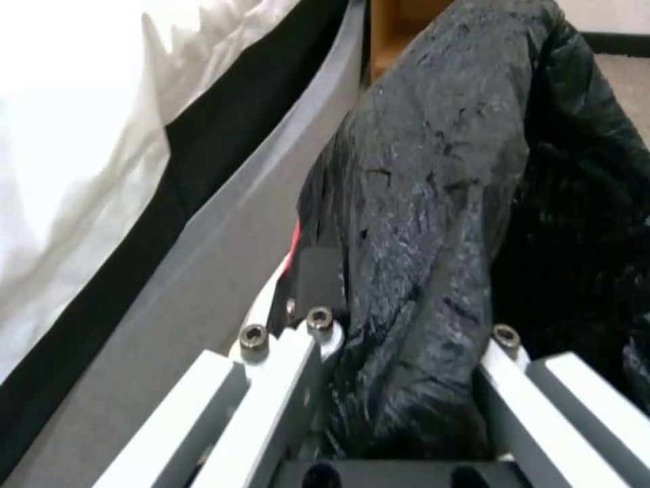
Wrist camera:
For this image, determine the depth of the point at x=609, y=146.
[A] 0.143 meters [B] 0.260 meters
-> A
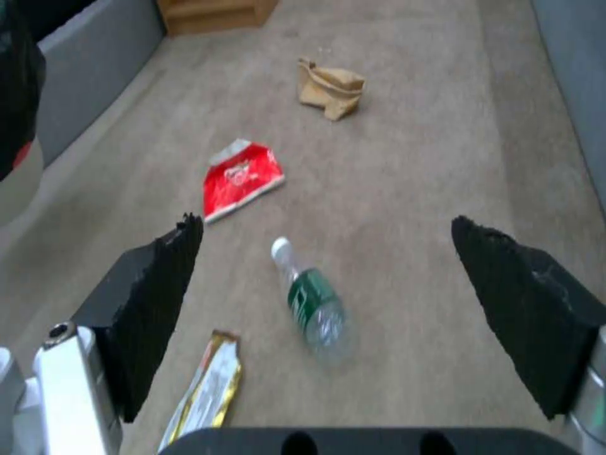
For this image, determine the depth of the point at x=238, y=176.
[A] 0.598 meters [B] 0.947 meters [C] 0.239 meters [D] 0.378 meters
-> A
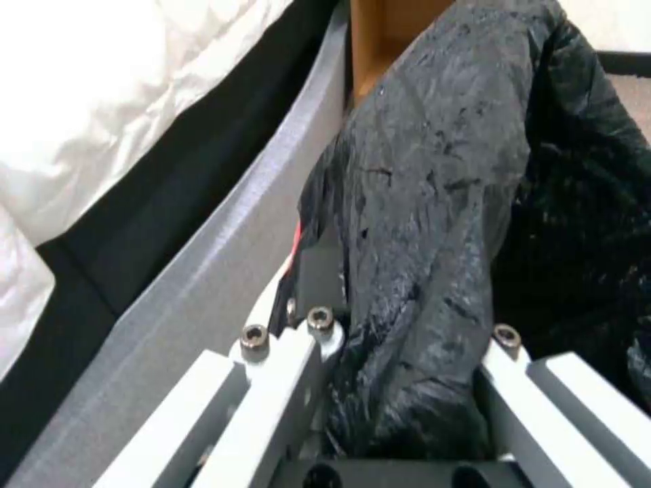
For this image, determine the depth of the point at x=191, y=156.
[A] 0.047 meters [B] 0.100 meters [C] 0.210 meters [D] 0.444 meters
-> D
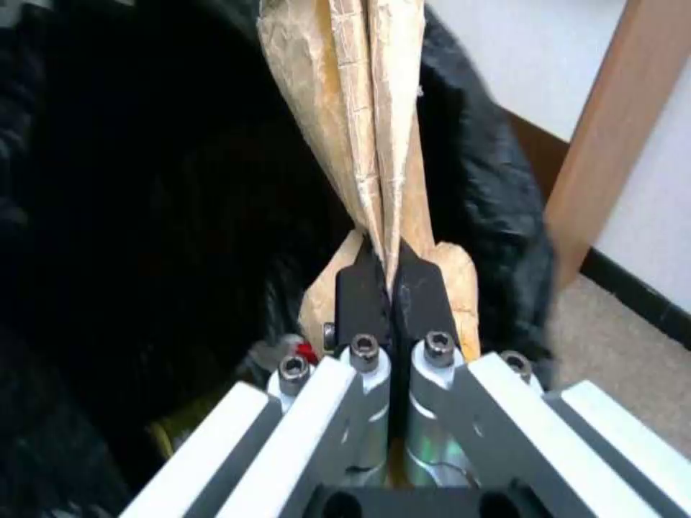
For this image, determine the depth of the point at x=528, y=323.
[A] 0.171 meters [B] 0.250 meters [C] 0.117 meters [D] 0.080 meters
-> A
